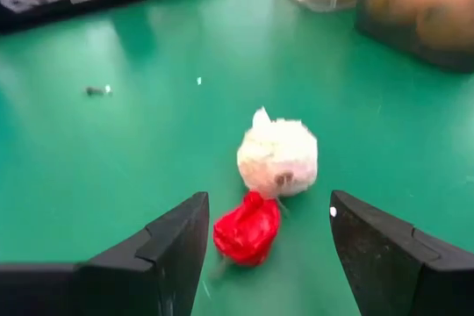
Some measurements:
[request] Tell me the width of the chili at pixel [247, 230] in the real world.
[reply] 2.6 centimeters.
[request] Camera-to-garlic bulb at pixel [277, 157] range?
[reply] 14.3 centimeters.
